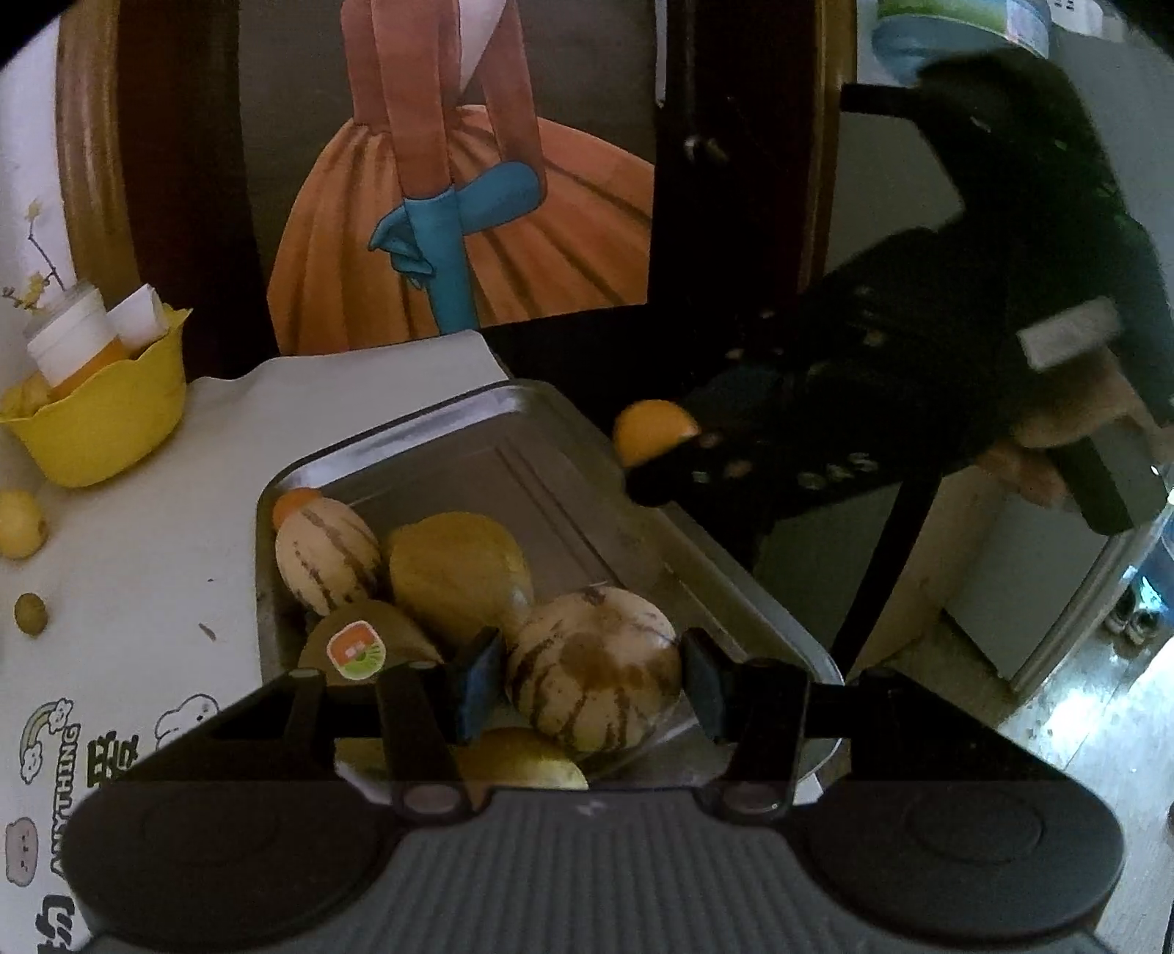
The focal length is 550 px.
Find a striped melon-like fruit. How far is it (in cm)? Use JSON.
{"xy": [593, 671], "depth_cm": 13.5}
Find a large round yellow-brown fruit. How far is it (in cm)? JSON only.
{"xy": [458, 568], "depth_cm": 19.2}
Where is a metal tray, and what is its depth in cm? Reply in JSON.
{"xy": [511, 452], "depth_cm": 32.7}
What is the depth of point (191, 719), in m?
0.182
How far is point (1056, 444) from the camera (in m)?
0.124
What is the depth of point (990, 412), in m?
0.103
